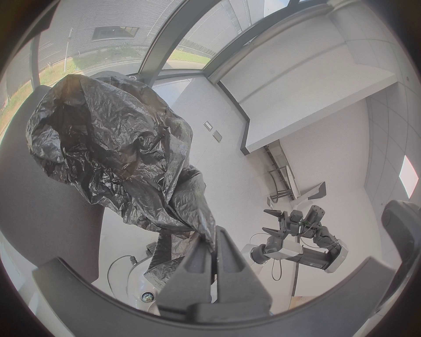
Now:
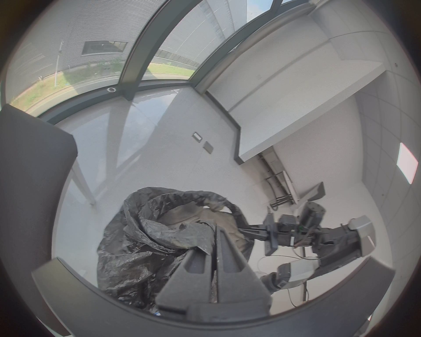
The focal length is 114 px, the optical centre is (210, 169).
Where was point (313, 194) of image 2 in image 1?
[314, 193]
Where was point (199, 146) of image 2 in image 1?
[209, 135]
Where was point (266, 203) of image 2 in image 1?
[267, 194]
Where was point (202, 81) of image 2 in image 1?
[216, 72]
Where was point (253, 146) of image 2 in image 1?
[259, 138]
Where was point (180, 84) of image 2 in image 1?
[194, 73]
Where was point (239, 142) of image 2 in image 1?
[247, 134]
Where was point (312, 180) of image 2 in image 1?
[314, 179]
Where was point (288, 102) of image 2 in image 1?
[298, 100]
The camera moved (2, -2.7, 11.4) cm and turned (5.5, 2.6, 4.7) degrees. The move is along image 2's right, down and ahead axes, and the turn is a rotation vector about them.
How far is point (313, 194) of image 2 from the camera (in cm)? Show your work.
Same point in image 1: (314, 193)
Lens distortion: too large to triangulate
Depth ~ 264.9 cm
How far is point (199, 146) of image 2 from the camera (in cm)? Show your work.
Same point in image 1: (209, 135)
Lens distortion: small
Corrected for the turn = (209, 135) rotated by (-5.5, -2.6, -4.7) degrees = (202, 147)
Parallax in x = 202 - 199 = 3 px, too small to triangulate
Depth ~ 114.2 cm
